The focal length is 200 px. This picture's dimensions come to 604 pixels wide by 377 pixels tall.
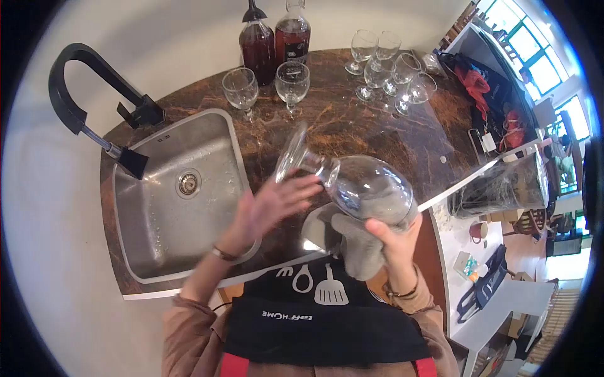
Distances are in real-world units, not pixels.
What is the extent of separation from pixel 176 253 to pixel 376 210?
64.5cm

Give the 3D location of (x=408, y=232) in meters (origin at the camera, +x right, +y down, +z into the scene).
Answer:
(0.133, 0.057, 0.211)

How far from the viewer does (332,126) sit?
50.2 centimetres

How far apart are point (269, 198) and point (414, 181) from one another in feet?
1.42

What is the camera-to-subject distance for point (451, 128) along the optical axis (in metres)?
0.55

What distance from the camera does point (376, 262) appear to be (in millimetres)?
240

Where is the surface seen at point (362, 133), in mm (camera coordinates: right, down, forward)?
(169, -148, 507)

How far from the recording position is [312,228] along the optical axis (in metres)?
0.43

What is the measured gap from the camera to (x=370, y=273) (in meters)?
0.25

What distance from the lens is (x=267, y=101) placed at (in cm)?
50.6

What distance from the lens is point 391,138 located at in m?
0.51

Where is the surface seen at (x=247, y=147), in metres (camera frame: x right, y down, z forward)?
(-0.136, -0.098, 0.475)

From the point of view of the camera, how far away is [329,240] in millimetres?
436

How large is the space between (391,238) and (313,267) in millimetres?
166

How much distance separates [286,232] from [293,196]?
17.1cm

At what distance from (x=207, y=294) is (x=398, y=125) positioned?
650 mm

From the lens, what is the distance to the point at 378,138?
510 millimetres
